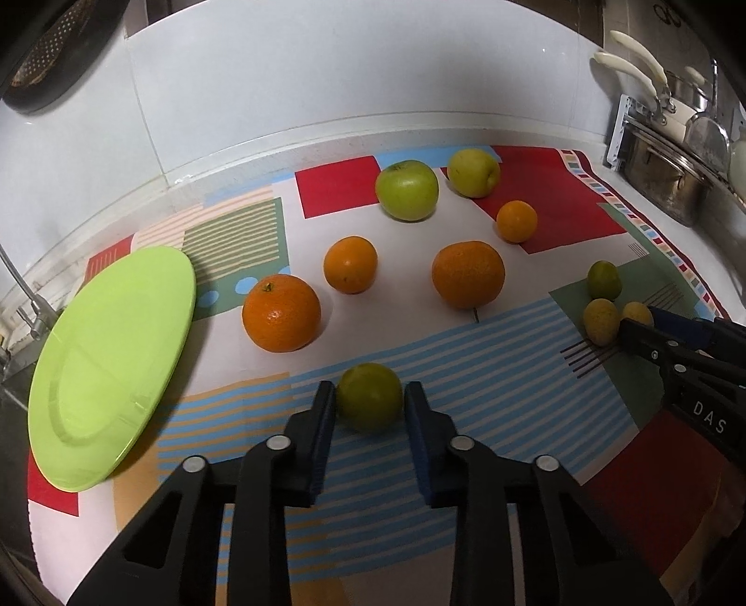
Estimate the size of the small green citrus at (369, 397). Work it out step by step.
True size ~ 2.9 cm
Opposite edges: (369, 362), (369, 433)
Size in pixels = 433 - 362 = 71 px
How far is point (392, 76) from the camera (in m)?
0.231
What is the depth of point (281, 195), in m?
0.254
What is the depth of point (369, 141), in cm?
27.3
